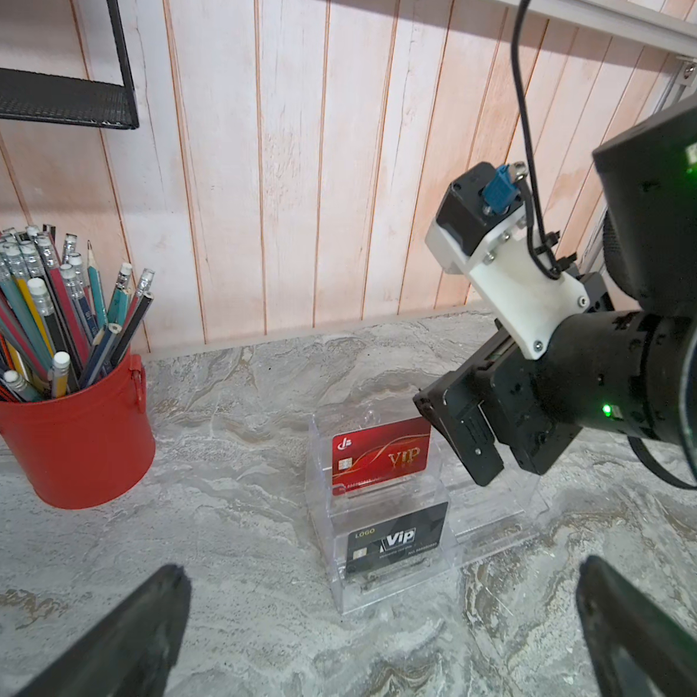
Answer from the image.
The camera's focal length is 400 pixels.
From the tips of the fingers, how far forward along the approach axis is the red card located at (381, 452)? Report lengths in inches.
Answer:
7.1 inches
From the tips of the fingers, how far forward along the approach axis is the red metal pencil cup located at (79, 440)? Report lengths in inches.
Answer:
6.3 inches
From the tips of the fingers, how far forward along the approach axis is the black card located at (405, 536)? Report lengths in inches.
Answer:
6.0 inches
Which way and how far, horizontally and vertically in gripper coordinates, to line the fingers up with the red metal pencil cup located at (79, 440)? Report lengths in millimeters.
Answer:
211 millimeters to the left, 89 millimeters down
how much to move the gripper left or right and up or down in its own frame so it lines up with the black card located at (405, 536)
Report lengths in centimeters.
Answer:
1.8 centimeters to the right, 17.2 centimeters down
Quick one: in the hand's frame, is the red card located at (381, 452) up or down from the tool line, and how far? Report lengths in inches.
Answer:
4.6 inches down
